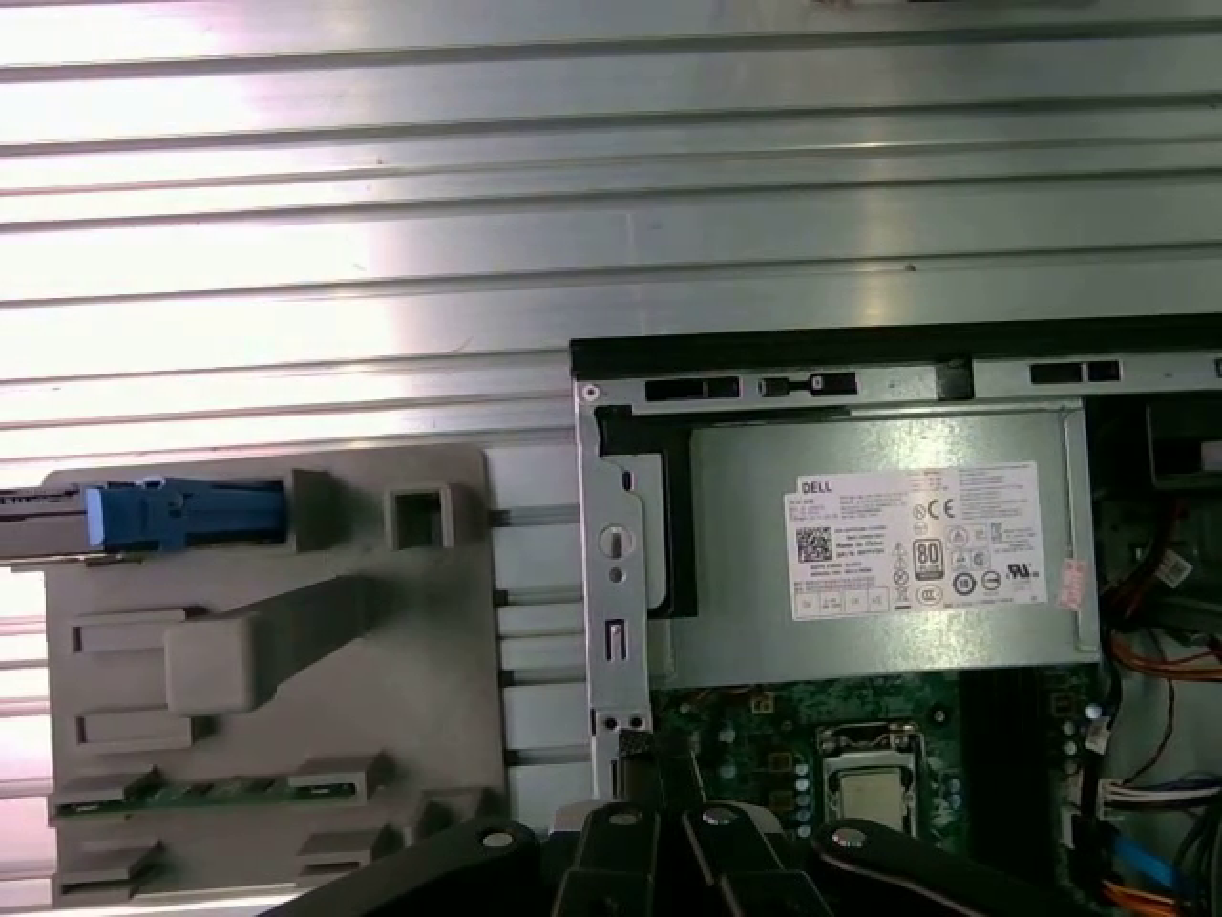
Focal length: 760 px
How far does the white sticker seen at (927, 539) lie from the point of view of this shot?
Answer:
Roughly 0.223 metres.
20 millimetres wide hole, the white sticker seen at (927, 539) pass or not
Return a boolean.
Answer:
False
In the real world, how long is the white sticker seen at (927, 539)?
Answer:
Roughly 0.076 metres.
